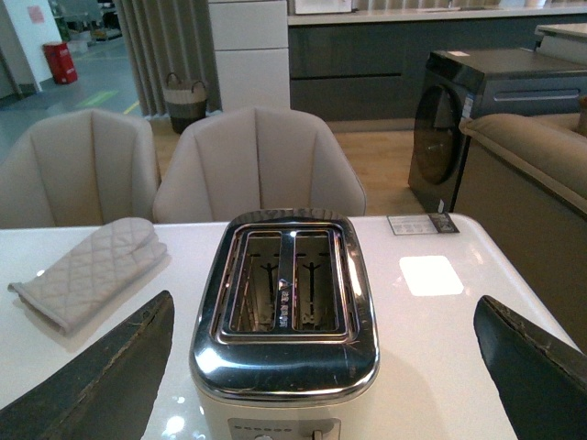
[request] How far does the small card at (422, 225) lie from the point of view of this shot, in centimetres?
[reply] 76.6 cm.
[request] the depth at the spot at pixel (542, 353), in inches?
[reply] 3.0 in.
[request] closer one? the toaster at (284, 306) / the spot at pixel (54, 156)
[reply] The toaster at (284, 306).
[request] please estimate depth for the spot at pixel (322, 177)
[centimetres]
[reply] 90.4 cm.
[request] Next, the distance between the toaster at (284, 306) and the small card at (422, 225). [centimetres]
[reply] 53.0 cm.
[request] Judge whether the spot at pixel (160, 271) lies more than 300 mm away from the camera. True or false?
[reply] True.
